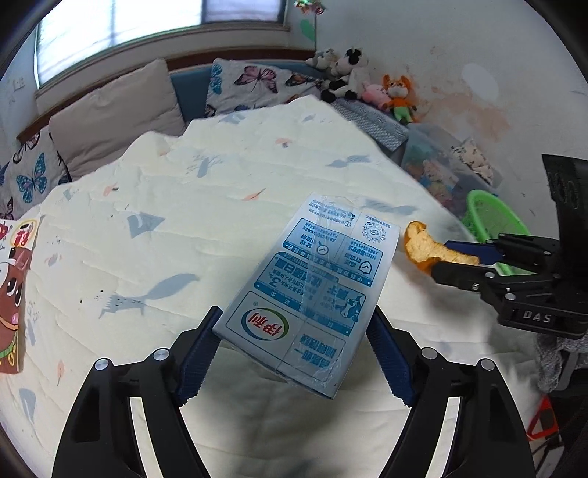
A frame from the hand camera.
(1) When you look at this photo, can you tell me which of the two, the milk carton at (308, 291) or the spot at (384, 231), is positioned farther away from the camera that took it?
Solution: It's the spot at (384, 231).
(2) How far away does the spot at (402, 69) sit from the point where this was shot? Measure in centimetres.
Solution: It's 78.9cm away.
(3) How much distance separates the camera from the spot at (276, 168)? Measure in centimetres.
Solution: The spot at (276, 168) sits about 28.7cm away.
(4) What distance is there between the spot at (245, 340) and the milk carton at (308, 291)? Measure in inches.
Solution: My estimate is 1.5in.
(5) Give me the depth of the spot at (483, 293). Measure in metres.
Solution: 0.112m, roughly.
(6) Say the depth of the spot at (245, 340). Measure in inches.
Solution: It's roughly 3.7in from the lens.
